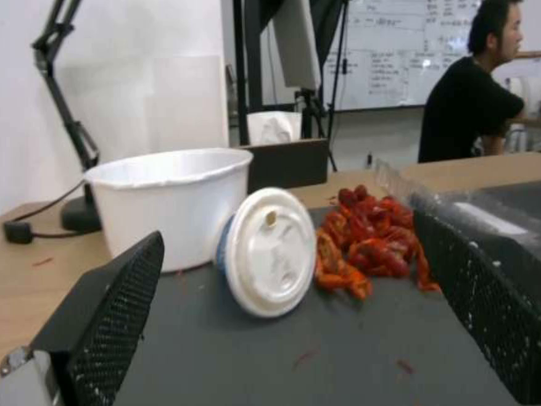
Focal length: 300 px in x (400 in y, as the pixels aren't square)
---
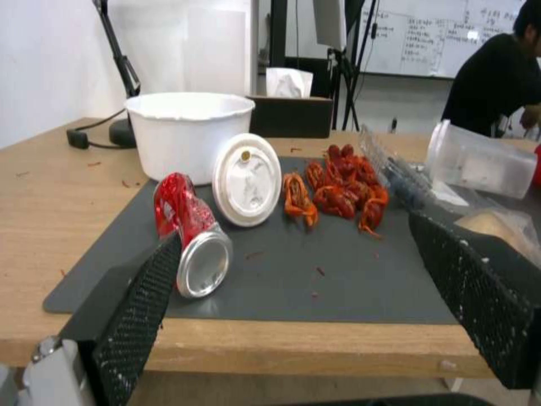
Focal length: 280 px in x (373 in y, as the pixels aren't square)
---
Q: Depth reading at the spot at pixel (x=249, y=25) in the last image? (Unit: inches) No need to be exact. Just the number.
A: 29
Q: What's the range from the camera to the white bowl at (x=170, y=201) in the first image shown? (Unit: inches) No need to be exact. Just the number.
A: 13
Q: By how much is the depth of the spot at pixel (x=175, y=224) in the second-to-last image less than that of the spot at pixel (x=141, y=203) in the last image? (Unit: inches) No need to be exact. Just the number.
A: 3
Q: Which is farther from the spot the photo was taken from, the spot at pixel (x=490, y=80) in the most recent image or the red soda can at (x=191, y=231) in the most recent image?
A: spot at pixel (x=490, y=80) in the most recent image
